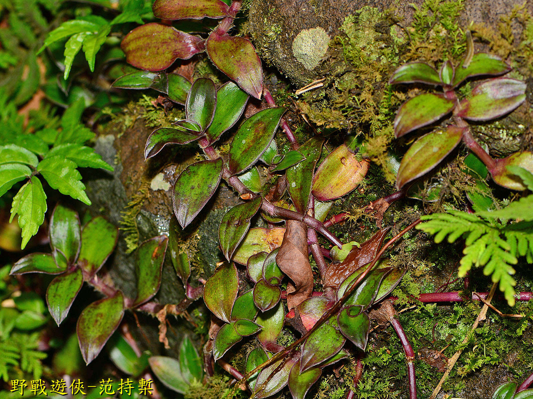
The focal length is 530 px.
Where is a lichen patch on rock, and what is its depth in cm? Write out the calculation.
Location: (310, 47)
Edges: (303, 65), (319, 26)
Apparent size = √((319 - 303)² + (65 - 26)²) = 42 px
Actual size ≈ 1.5 cm
Distance from the camera = focal length · actual size / apparent size = 530 · 1.5 / 42 = 18.9 cm
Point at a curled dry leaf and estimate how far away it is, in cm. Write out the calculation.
Location: (295, 263)
Edges: (292, 220), (298, 304)
Apparent size = √((298 - 292)² + (304 - 220)²) = 84 px
Actual size ≈ 2.9 cm
Distance from the camera = focal length · actual size / apparent size = 530 · 2.9 / 84 = 18.3 cm
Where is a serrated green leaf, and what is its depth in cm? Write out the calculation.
Location: (29, 208)
Edges: (23, 248), (33, 176)
Apparent size = √((33 - 23)² + (248 - 176)²) = 73 px
Actual size ≈ 2.8 cm
Distance from the camera = focal length · actual size / apparent size = 530 · 2.8 / 73 = 20.3 cm
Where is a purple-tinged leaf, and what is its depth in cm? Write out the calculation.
Location: (159, 46)
Edges: (121, 48), (204, 44)
Apparent size = √((204 - 121)² + (48 - 44)²) = 83 px
Actual size ≈ 3.2 cm
Distance from the camera = focal length · actual size / apparent size = 530 · 3.2 / 83 = 20.4 cm
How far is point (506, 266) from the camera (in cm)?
14.4
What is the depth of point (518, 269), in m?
0.17
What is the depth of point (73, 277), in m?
0.22
